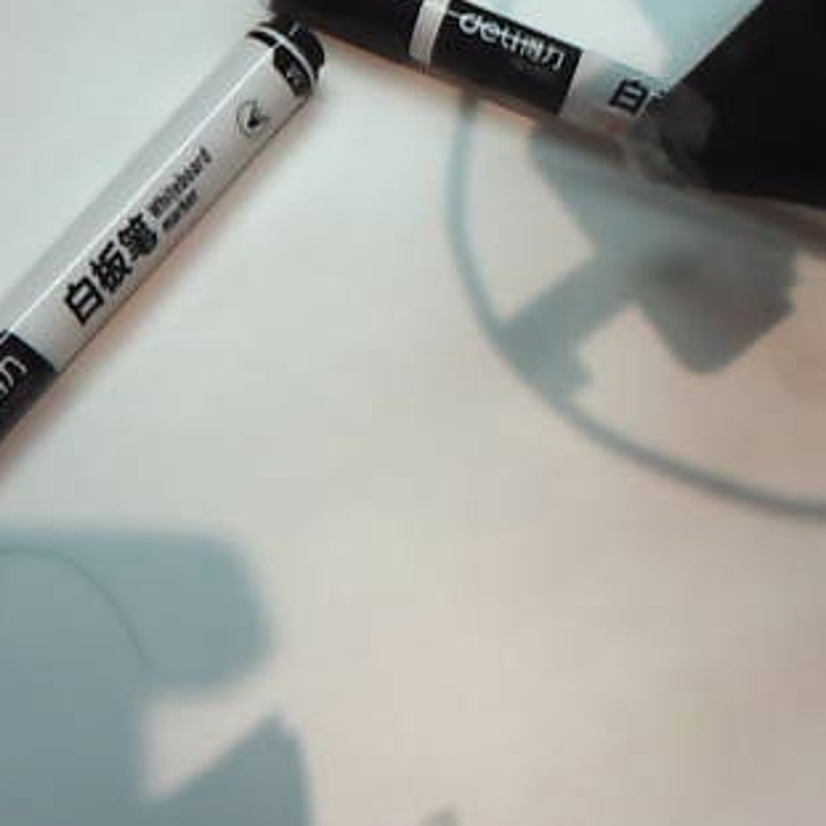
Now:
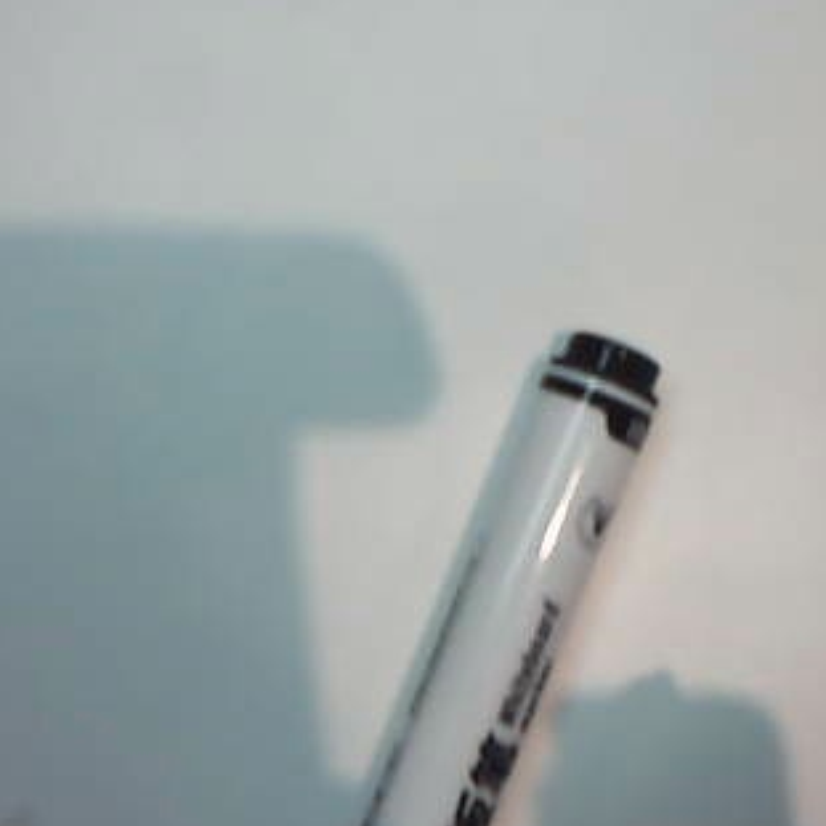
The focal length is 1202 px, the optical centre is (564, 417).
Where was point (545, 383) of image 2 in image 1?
[251, 35]
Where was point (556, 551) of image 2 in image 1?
[218, 118]
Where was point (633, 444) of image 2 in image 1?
[291, 86]
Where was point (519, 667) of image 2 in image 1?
[172, 182]
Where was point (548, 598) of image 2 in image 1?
[204, 147]
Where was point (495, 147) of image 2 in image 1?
out of view
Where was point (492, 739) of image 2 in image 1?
[140, 219]
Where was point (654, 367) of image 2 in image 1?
[322, 54]
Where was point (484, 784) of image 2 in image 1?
[127, 246]
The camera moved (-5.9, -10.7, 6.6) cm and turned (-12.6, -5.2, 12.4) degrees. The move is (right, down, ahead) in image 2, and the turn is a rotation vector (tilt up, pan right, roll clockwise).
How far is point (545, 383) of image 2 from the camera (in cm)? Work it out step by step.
Same point in image 1: (251, 35)
Lens distortion: small
With the camera's turn undone = (251, 35) rotated by (12.6, 5.2, -12.4) degrees = (232, -194)
Shift in y = -194 - 383 = -577 px
Pixels from centre = -194 - 417 = -611 px
Depth = (focal length · move down - pixels from centre · move ahead) / shift = (1202 · (-10.7) - (-611) · 6.6) / (-577) = (-12861.4 - (-4032.6)) / (-577) = -8828.8 / (-577) = 15.3 cm
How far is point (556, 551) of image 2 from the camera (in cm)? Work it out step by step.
Same point in image 1: (218, 118)
Lens distortion: small
With the camera's turn undone = (218, 118) rotated by (12.6, 5.2, -12.4) degrees = (224, -93)
Shift in y = -93 - 551 = -644 px
Pixels from centre = -93 - 417 = -510 px
Depth = (focal length · move down - pixels from centre · move ahead) / shift = (1202 · (-10.7) - (-510) · 6.6) / (-644) = (-12861.4 - (-3366)) / (-644) = -9495.4 / (-644) = 14.7 cm
